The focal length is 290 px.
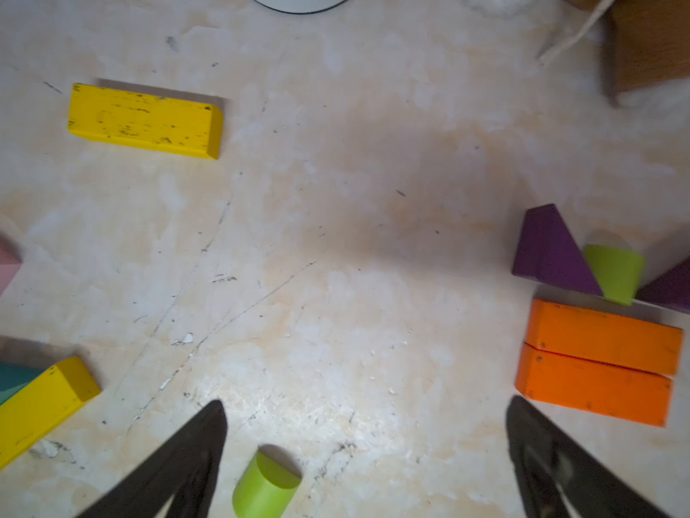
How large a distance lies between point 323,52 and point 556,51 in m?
0.156

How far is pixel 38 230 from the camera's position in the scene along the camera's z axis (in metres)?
0.209

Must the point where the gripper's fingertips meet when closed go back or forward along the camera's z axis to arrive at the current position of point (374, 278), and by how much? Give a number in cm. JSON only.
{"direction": "forward", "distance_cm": 10.5}

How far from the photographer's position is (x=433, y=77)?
0.658 feet

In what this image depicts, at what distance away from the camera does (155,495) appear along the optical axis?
0.070 metres

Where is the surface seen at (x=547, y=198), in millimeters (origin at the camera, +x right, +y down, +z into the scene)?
(142, -39, 197)

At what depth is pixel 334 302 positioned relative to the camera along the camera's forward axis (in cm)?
20.1

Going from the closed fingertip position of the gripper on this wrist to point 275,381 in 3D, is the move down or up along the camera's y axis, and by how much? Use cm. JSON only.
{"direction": "down", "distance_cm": 2.8}

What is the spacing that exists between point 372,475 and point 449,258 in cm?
14.8

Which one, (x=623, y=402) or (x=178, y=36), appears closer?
(x=623, y=402)

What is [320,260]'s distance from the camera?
0.202 m

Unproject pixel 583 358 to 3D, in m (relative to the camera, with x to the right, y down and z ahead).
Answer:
(0.155, 0.060, 0.182)

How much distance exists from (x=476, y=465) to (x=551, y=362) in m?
0.084

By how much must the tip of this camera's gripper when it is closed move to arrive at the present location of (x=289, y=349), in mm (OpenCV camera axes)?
(-43, 8, 106)

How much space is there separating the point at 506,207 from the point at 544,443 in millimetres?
156

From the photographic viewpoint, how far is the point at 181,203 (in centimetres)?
20.6

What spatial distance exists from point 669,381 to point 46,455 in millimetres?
418

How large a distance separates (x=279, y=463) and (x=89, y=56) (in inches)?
11.55

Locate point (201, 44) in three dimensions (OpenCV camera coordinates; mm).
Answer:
(-100, -140, 207)

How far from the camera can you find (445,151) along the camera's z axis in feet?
0.656

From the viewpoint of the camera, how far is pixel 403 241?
20.0 cm

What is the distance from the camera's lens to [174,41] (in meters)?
0.207

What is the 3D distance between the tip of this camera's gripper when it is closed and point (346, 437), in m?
0.123
